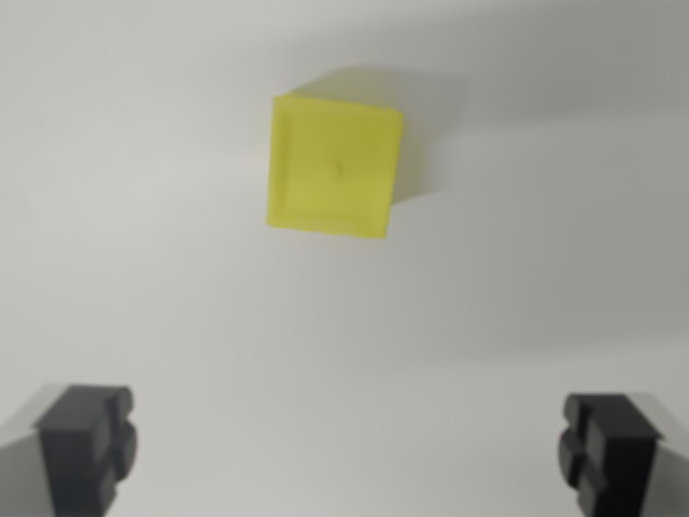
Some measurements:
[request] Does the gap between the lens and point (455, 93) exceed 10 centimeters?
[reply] yes
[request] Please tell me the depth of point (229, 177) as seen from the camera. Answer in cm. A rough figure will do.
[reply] The depth is 28 centimeters.
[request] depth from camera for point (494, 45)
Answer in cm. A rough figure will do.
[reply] It's about 26 centimeters away.
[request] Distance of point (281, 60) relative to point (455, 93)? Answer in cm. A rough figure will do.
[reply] It's about 9 centimeters.
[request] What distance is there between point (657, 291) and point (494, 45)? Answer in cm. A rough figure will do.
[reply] About 16 centimeters.
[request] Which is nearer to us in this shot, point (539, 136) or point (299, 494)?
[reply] I'd say point (539, 136).
